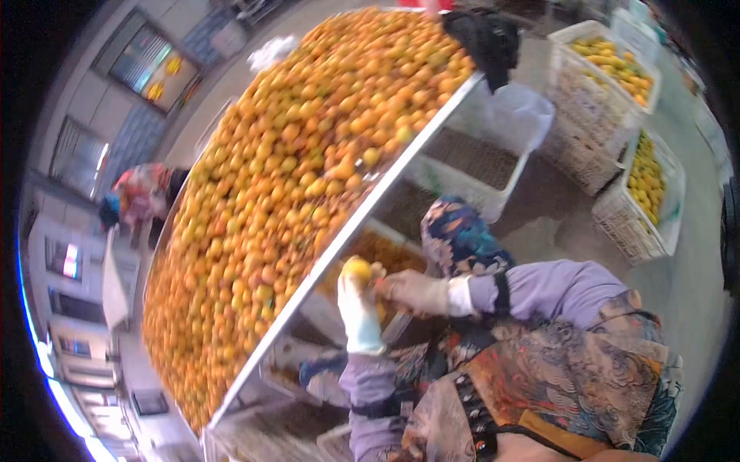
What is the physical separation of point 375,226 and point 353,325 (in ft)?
1.22

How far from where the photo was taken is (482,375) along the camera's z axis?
26.4cm

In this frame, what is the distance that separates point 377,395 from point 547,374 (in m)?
0.26

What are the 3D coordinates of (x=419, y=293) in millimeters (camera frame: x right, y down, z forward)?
(58, 84, 336)

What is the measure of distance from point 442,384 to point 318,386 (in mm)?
282

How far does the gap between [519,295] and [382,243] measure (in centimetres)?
53.5

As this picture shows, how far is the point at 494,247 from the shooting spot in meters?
0.42

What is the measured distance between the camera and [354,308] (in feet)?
1.18

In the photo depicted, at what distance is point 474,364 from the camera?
0.29 metres

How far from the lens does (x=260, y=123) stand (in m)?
0.56

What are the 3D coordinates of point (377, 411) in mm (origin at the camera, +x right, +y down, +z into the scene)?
(-5, 287, 311)

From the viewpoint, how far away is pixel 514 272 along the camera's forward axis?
298 millimetres

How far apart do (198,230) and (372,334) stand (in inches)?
25.39

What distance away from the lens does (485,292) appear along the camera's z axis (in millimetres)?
305

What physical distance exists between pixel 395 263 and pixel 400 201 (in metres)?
0.33

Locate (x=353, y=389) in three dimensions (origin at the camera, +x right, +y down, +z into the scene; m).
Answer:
(-0.044, 0.249, 0.325)

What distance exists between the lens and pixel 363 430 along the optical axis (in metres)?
0.28

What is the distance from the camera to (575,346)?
0.542 ft
